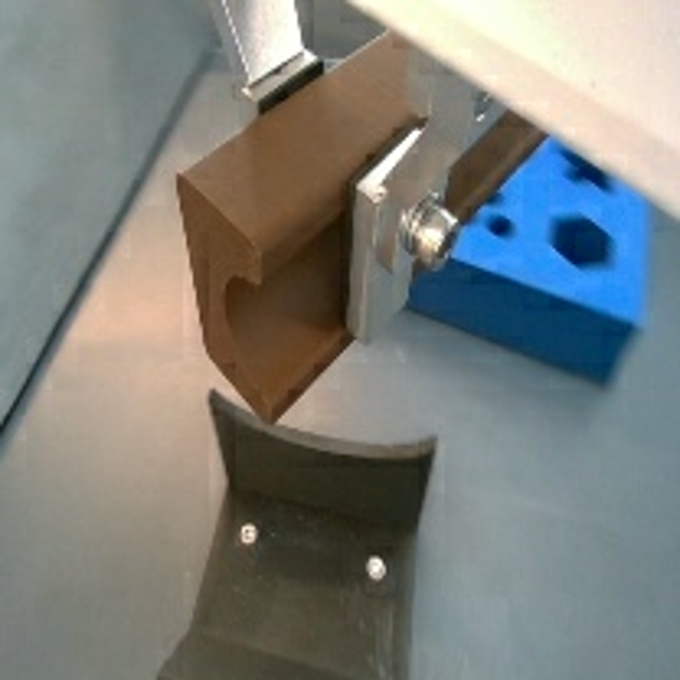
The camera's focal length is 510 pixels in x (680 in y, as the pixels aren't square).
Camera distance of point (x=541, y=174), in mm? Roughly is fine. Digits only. 404
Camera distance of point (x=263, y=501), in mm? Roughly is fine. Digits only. 311
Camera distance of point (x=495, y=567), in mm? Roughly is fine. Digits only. 302
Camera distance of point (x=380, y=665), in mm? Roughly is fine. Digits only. 267
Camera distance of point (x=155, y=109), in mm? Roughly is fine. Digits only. 510
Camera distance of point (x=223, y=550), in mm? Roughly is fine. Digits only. 295
